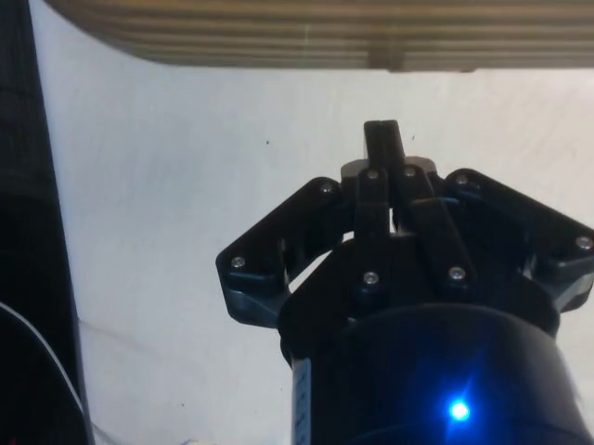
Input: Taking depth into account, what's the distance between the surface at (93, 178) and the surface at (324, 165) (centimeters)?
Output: 20.6 centimeters
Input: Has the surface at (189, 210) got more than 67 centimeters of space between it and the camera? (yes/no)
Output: No
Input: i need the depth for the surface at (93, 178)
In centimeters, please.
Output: 50.3 centimeters
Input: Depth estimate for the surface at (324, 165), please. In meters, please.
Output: 0.475 meters
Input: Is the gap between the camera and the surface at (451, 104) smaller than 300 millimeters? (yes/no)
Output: No
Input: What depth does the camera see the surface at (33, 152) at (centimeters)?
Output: 143.6 centimeters
